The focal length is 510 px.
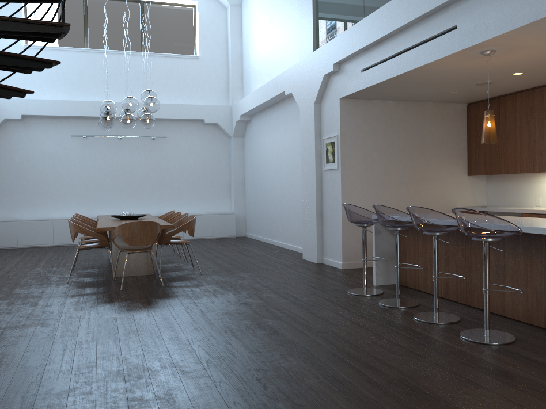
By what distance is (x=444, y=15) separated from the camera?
17.0ft

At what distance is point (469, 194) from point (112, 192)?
26.8 feet

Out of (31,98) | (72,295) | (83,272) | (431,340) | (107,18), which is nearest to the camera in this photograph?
(431,340)

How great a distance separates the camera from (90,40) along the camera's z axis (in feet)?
40.8

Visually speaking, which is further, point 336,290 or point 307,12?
point 307,12

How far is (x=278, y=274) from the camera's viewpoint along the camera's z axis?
7.13m

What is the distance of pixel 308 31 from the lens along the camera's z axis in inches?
323

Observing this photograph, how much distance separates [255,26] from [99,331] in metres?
9.25

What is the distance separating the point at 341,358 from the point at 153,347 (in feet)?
4.64

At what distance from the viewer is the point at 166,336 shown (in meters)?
4.18

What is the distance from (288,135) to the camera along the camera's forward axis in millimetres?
10045

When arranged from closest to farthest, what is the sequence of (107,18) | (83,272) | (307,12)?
(83,272) < (307,12) < (107,18)

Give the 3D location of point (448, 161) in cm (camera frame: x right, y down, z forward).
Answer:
(276, -67, 808)

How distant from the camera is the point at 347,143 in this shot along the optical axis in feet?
24.6

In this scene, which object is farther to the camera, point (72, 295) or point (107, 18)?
point (107, 18)

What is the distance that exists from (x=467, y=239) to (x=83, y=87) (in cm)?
1004

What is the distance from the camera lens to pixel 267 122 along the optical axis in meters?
11.2

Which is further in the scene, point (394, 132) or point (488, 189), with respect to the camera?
point (488, 189)

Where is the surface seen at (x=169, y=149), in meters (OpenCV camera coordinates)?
(-2.61, -1.39, 12.77)

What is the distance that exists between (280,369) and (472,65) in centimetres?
404

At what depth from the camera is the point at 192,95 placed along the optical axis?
12.9 m

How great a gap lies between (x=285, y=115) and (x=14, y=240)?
6606mm

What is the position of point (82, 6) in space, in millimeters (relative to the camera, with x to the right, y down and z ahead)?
(-4649, -4839, 12367)
